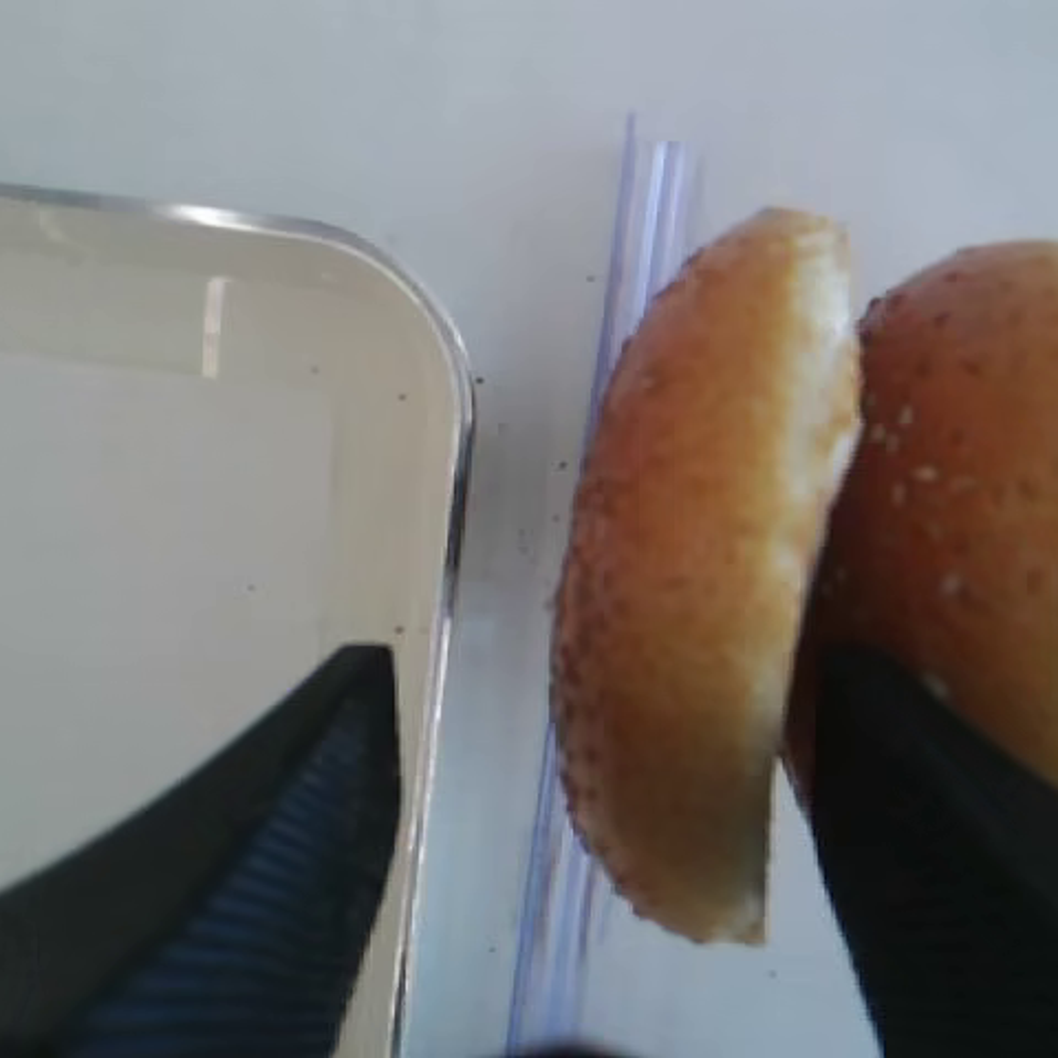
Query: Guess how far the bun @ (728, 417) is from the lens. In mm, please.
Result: I'd say 102 mm.
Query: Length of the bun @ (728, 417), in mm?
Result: around 80 mm
